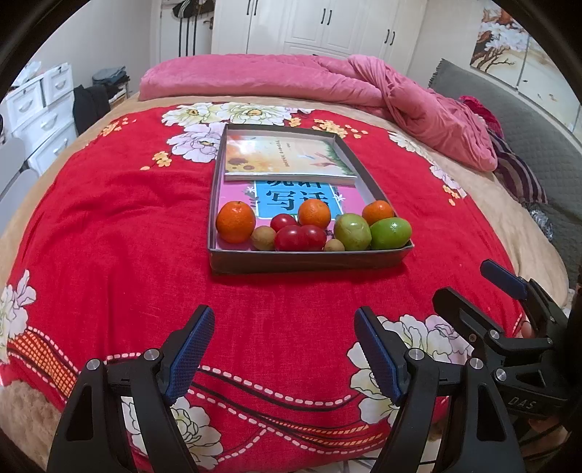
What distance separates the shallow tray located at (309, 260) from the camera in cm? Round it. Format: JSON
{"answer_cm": 21}

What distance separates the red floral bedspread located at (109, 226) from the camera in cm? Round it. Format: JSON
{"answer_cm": 22}

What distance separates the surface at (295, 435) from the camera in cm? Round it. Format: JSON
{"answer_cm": 14}

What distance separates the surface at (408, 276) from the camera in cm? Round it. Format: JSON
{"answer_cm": 24}

